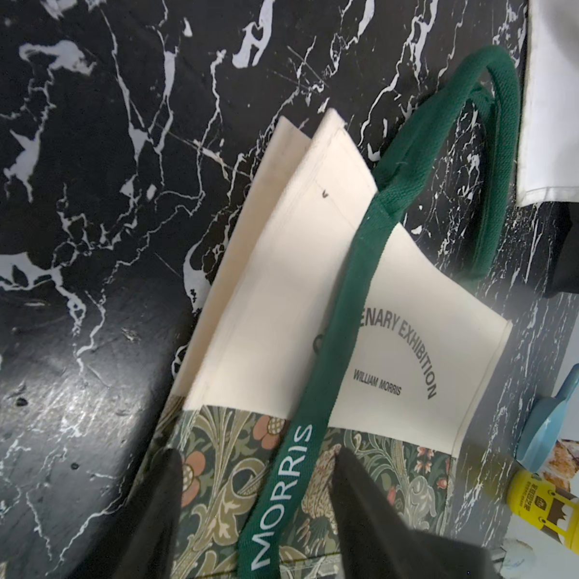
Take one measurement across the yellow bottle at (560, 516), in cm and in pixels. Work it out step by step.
Real size ≈ 7.0 cm
Endpoints: (550, 535), (573, 495)
Size in pixels = √((573 - 550)² + (535 - 495)²) = 46 px
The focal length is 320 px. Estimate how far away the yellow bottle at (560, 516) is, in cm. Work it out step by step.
Depth = focal length × real size / size in pixels = 320 × 7.0 / 46 = 48.7 cm
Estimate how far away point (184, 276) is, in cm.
15.8
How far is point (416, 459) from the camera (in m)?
0.315
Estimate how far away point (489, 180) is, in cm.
30.3
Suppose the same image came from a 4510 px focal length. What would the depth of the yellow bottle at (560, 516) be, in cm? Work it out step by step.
Depth = focal length × real size / size in pixels = 4510 × 7.0 / 46 = 686.3 cm
